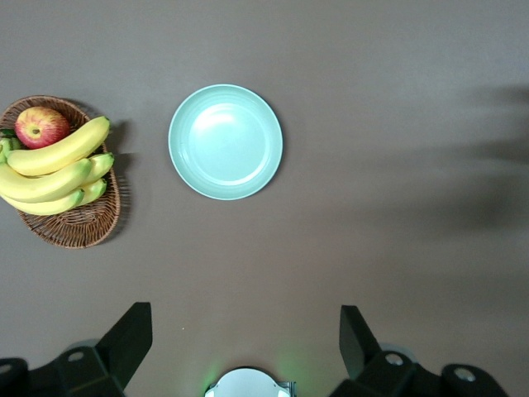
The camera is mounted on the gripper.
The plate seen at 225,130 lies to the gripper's left.
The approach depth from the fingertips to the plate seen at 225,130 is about 41.6 centimeters.
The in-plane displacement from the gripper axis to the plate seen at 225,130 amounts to 6.4 centimeters to the left and 15.3 centimeters up.
